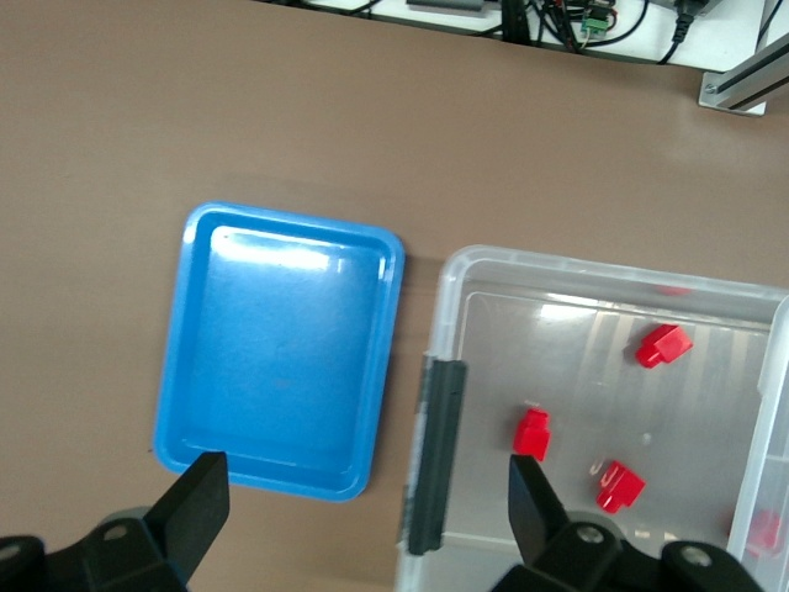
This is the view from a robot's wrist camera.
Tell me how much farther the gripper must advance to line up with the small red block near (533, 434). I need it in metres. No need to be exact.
about 0.38 m
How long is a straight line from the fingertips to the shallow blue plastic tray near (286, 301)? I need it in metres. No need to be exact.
about 0.45 m
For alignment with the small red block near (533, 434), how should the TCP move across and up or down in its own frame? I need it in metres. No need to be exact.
right: 0.17 m / down: 0.13 m
